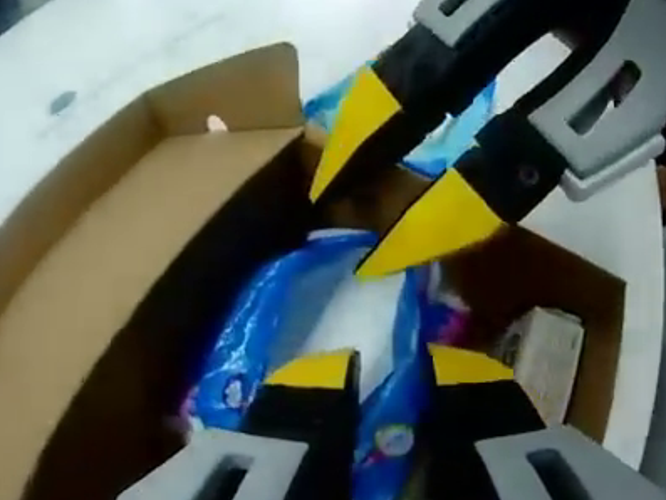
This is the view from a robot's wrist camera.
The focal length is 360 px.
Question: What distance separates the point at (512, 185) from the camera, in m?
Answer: 0.076

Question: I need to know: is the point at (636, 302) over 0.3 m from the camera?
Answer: no

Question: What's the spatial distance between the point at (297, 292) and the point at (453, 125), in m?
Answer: 0.168

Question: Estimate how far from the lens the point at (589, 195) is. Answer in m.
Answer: 0.070

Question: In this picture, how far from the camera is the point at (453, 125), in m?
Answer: 0.229

